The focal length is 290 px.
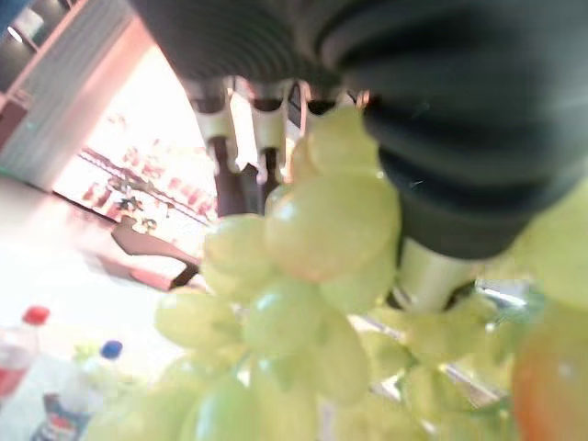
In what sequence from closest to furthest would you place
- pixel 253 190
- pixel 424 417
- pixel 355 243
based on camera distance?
pixel 355 243
pixel 424 417
pixel 253 190

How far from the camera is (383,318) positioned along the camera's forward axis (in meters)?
0.097

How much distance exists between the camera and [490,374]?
81 mm

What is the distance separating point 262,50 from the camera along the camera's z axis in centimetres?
7.1

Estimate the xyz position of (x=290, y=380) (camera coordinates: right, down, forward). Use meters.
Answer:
(-0.002, 0.038, 0.076)

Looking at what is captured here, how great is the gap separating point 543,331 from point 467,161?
4.9 centimetres

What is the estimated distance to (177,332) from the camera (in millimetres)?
89

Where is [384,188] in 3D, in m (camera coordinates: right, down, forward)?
(0.020, -0.011, 0.067)

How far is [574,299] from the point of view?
59 millimetres

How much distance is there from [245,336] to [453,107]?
6.8 centimetres

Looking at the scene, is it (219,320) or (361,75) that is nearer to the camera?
(361,75)

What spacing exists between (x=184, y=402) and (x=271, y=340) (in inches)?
1.23

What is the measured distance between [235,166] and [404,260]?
0.273 feet

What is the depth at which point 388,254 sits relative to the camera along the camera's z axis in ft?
0.233

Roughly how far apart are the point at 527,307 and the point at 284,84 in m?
0.092

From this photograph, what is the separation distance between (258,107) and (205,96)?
0.018m

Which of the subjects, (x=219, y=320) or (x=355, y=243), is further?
(x=219, y=320)

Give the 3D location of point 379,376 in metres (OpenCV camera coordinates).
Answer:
(0.027, 0.048, 0.097)

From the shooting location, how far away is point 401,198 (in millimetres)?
63

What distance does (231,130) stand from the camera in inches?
4.55

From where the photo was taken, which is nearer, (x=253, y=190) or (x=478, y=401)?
(x=478, y=401)

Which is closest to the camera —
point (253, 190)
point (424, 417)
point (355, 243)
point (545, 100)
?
point (545, 100)

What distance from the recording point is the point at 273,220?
73 mm
